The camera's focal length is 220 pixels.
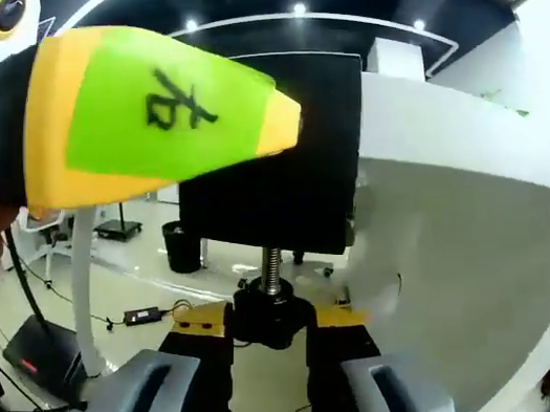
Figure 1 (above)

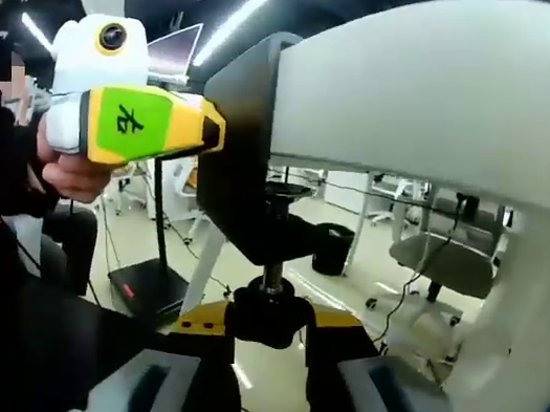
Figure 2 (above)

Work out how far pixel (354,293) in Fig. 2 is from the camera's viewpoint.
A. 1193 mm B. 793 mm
A

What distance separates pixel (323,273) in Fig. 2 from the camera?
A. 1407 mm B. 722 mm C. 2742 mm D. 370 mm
A

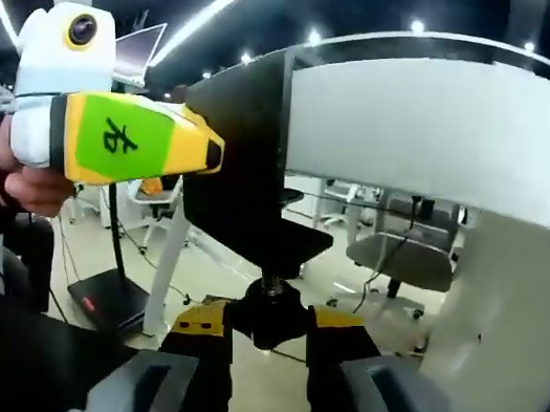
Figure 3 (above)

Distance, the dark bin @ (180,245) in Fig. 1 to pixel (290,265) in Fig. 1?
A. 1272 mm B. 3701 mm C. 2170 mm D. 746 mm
D

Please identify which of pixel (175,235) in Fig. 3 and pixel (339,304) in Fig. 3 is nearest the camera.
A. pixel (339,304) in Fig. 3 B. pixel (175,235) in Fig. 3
B

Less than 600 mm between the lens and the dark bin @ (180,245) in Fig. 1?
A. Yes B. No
B

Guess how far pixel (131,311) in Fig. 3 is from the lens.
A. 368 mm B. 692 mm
B

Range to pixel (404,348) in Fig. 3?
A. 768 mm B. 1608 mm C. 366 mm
A

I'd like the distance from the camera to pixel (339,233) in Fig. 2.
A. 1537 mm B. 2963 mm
A

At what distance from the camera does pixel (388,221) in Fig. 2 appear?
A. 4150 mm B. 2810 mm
B

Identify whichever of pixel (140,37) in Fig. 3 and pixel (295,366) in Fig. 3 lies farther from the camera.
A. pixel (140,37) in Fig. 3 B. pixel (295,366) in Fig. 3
B

